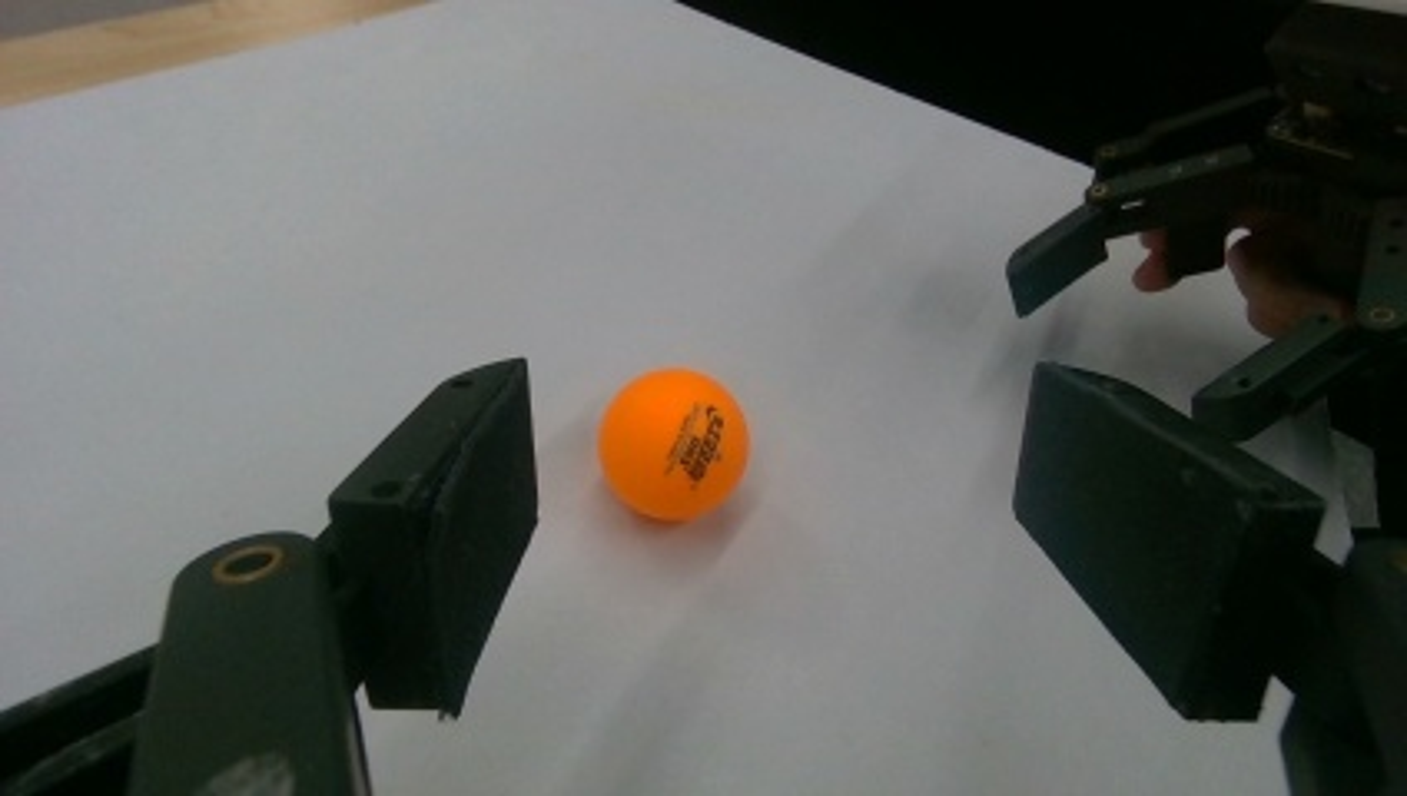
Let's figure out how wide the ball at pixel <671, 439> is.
To grasp the ball at pixel <671, 439>, the gripper must open about 3.8 centimetres.
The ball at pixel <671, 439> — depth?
The camera is separated from the ball at pixel <671, 439> by 17.6 centimetres.
